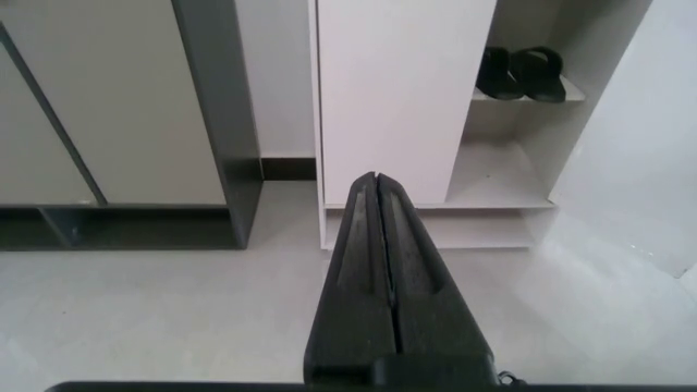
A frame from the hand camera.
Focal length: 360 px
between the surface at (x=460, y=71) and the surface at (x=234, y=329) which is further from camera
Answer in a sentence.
For the surface at (x=460, y=71) versus the surface at (x=234, y=329), the deeper object is the surface at (x=234, y=329).
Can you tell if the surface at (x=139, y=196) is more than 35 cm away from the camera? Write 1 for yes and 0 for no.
1
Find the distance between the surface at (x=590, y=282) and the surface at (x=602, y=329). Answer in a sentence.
The distance from the surface at (x=590, y=282) to the surface at (x=602, y=329) is 10.7 cm.
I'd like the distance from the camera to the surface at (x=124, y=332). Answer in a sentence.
In camera coordinates, the surface at (x=124, y=332) has a depth of 66.8 cm.
